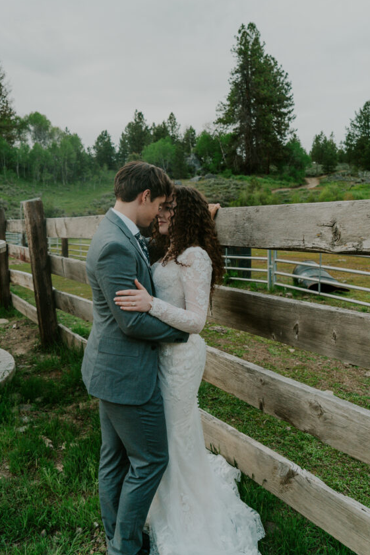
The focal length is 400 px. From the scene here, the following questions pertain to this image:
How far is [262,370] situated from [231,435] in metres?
0.49

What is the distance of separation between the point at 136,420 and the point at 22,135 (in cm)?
8081

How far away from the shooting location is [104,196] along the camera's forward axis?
53.0 meters

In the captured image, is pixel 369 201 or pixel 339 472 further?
pixel 339 472

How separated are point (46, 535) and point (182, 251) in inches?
69.1

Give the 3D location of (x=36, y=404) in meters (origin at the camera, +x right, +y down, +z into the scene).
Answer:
(-1.39, 1.18, 3.70)

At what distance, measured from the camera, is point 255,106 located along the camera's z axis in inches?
1933

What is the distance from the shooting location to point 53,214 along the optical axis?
36243mm

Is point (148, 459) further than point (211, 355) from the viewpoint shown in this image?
No

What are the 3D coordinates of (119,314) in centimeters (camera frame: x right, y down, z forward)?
(-28, 16, 172)

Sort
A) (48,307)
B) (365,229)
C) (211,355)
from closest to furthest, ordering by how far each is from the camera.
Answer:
1. (365,229)
2. (211,355)
3. (48,307)

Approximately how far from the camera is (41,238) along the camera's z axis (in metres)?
4.58

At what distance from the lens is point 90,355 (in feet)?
6.49

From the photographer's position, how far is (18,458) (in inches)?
110

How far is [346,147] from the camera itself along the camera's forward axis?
64567 millimetres

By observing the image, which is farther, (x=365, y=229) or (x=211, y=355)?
(x=211, y=355)

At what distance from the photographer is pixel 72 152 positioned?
6686 centimetres

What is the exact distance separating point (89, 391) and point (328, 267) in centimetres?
530

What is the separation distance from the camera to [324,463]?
312 cm

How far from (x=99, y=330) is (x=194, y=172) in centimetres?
7024

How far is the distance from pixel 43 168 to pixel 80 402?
6598 centimetres

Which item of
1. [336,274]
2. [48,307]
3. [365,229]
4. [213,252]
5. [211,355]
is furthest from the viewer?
[336,274]

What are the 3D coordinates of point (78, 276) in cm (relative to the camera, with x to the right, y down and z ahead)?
(-115, -1, 426)
